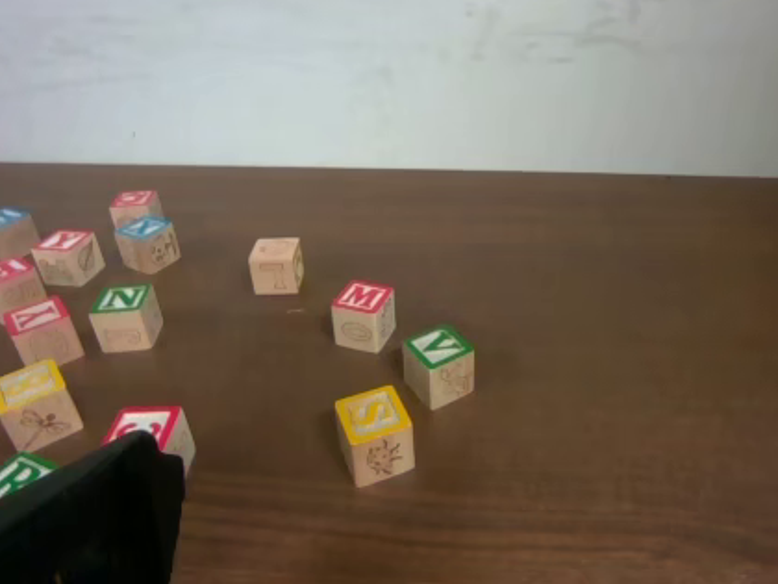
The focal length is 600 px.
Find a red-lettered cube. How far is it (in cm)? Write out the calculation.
Position in the image: (69, 260)
Edge pixels: (57, 231), (81, 285)
Size in pixels = √((81 - 57)² + (285 - 231)²) = 59 px
True size ≈ 4.4 cm
Depth = focal length × true size / size in pixels = 600 × 4.4 / 59 = 44.7 cm
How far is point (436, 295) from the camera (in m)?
0.431
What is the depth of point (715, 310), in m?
0.418
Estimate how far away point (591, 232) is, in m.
0.514
